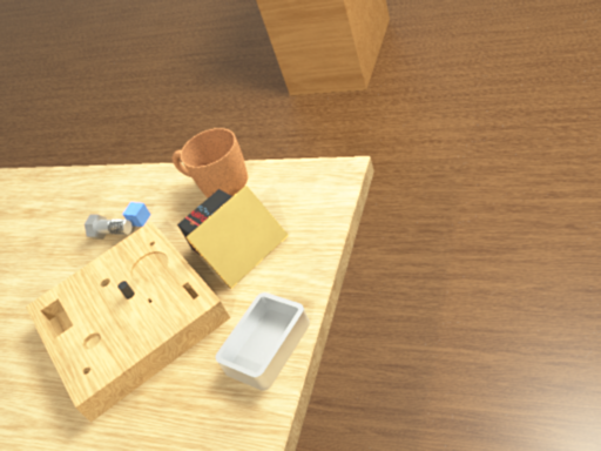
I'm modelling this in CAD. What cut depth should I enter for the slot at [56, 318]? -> 2.1 cm
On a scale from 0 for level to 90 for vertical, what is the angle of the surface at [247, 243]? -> 52°
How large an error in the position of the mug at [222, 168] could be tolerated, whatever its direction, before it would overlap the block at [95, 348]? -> 8.0 cm
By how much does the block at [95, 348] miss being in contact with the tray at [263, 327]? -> 3.3 cm
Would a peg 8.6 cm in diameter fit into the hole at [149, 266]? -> no
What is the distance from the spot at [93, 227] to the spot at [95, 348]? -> 21.6 cm
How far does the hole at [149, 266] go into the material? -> 0.3 cm
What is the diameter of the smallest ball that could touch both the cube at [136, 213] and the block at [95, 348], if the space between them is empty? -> 4.2 cm
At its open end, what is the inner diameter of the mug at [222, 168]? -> 7.5 cm
